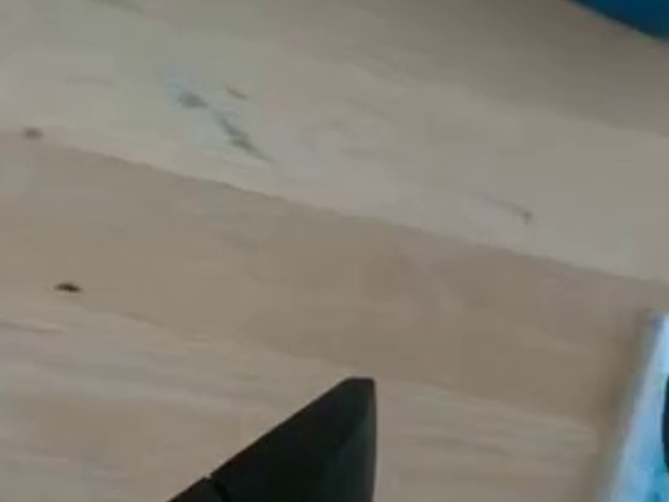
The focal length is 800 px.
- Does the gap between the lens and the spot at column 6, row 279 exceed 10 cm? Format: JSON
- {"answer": true}
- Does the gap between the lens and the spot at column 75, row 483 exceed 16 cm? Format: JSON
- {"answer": true}
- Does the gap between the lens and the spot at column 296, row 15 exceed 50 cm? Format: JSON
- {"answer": false}
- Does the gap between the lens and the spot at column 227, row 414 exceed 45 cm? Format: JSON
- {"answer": false}
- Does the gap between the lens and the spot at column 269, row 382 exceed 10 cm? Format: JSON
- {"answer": true}
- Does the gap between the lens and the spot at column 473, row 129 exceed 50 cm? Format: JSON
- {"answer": false}
